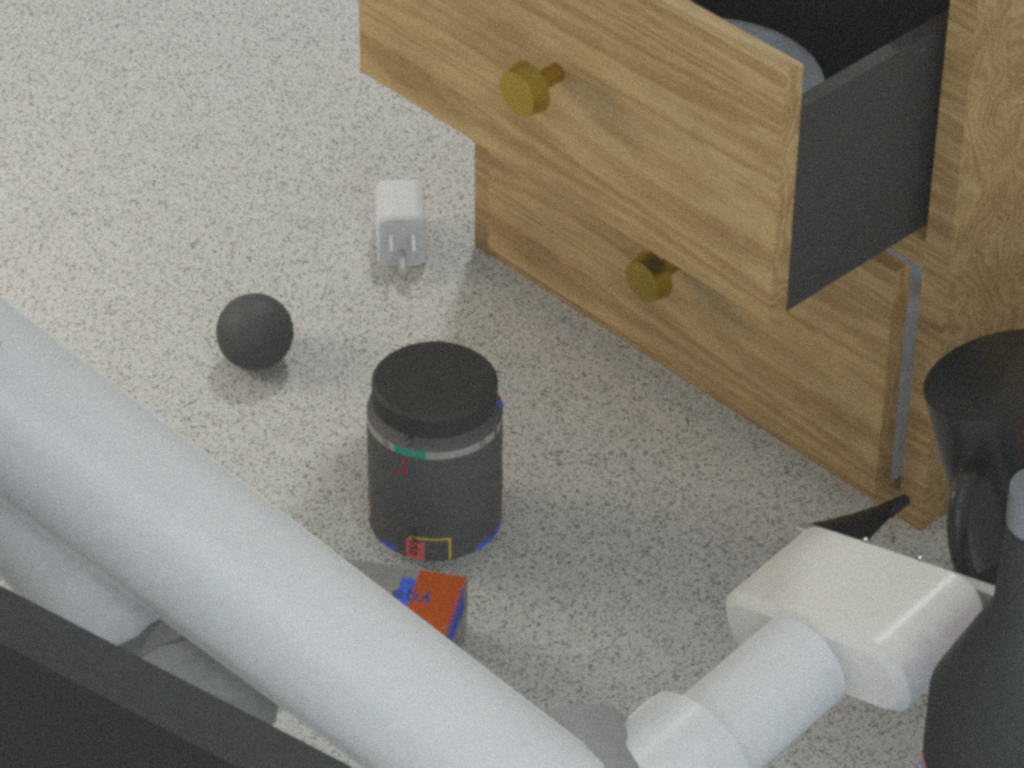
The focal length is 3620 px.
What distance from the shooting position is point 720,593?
1855 mm

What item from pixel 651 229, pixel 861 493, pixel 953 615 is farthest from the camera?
pixel 861 493

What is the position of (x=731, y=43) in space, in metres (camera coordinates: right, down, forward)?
(0.101, -0.156, 1.663)

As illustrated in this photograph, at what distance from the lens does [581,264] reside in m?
1.99

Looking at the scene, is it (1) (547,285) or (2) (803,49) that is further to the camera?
(1) (547,285)

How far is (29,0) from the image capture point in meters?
2.28

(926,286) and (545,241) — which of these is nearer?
(926,286)

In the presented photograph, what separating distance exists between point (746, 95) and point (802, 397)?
0.888ft

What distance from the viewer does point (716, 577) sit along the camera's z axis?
73.42 inches

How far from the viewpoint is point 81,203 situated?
6.925 ft

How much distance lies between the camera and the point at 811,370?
6.176ft

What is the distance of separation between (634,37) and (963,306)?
232 millimetres

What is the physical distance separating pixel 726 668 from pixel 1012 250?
0.32 meters

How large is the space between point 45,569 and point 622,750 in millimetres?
270

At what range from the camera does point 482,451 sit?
6.006 ft

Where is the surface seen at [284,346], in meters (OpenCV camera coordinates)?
(-0.124, -0.020, 1.974)

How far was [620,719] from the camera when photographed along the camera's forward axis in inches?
62.73

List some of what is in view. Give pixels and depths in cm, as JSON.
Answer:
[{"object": "mug", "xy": [978, 441], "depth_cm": 167.6}, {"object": "jar", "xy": [434, 451], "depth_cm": 181.8}]
